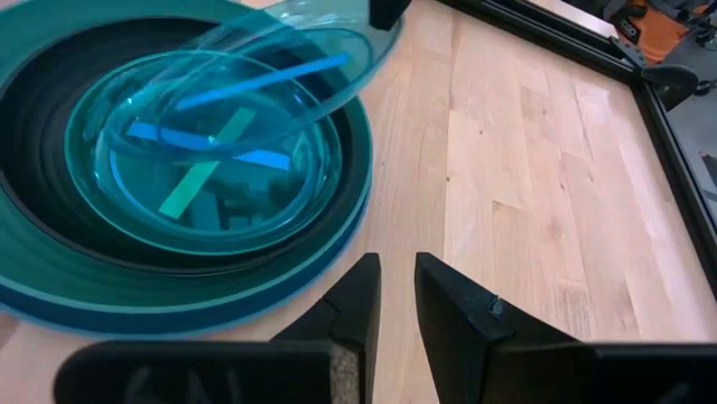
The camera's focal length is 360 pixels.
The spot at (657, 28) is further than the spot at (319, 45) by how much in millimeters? 2138
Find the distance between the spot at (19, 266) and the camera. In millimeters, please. 160
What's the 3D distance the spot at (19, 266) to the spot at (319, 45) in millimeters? 237
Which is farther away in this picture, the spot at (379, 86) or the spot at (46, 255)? spot at (379, 86)
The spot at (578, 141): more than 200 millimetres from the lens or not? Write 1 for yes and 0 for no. 1
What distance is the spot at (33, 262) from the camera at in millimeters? 162
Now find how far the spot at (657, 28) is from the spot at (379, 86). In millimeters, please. 3069
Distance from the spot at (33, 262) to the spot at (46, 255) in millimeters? 5
